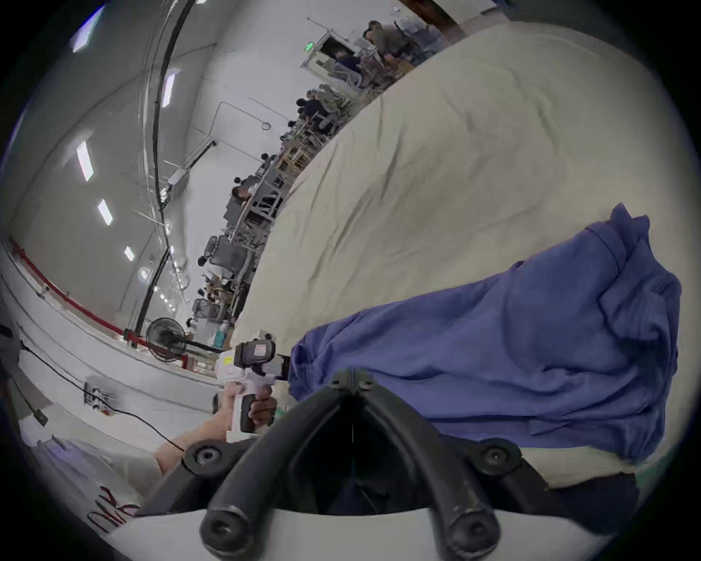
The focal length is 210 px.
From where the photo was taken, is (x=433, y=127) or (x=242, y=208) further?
(x=242, y=208)

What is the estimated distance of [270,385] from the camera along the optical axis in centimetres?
33.9

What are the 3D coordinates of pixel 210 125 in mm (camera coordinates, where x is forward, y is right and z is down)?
(5615, -5760, -6365)

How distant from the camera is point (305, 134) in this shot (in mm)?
4409

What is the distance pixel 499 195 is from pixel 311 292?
0.42 metres

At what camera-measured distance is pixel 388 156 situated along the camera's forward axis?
1.491 ft

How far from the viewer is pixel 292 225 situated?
0.91 m

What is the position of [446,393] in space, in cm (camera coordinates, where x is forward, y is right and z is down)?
(17.3, 9.6, 11.3)

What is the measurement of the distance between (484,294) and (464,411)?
115mm

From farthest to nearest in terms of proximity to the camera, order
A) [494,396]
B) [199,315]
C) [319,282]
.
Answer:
[199,315] > [319,282] > [494,396]

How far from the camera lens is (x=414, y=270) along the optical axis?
274 mm

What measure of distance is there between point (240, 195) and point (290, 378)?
122.71 inches

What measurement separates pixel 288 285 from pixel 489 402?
1.962ft

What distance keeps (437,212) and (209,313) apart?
5217mm

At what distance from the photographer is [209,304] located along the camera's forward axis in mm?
4298

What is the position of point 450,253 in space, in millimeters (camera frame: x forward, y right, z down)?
(237, 125, -34)

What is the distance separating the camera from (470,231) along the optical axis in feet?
0.73

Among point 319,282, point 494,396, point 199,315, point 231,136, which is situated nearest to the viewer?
point 494,396

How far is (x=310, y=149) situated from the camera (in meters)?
4.75

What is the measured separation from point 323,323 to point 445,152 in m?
0.40

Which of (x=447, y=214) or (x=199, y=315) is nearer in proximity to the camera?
(x=447, y=214)

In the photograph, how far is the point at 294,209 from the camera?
3.381 feet

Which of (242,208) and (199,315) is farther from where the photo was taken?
(199,315)
